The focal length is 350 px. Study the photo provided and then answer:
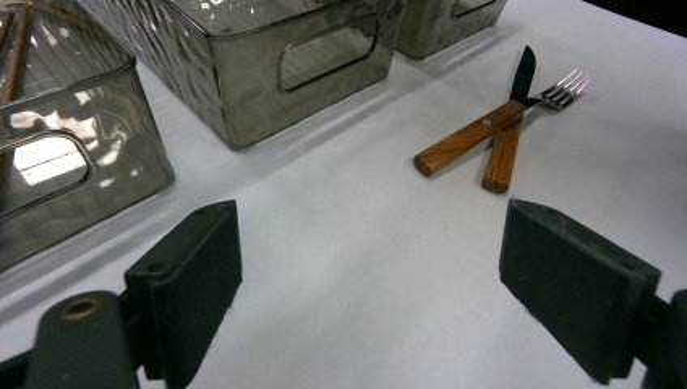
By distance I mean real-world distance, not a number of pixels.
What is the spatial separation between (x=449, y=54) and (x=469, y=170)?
0.496ft

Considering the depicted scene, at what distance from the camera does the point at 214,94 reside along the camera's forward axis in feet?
0.641

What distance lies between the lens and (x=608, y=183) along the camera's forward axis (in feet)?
0.797

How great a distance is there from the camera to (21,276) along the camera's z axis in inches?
6.34

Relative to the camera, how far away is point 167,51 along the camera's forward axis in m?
0.215

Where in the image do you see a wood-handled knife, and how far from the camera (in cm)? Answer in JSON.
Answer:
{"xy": [473, 135], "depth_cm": 23.7}

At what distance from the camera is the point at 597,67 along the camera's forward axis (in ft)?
1.147

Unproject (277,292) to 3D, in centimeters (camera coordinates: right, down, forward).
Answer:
(-3.2, 4.7, 17.0)

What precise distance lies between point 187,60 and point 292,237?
118 millimetres

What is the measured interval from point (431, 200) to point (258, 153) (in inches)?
4.45

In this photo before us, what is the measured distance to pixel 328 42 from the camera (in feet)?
0.997

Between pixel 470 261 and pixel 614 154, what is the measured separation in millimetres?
168

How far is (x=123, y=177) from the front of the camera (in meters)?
0.173

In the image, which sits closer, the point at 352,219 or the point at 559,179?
the point at 352,219

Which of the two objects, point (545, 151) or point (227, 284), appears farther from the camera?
point (545, 151)

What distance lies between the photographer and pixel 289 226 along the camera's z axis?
0.636ft

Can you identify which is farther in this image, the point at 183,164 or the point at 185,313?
the point at 183,164

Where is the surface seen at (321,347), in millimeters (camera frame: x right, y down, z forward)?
(-10, 68, 156)
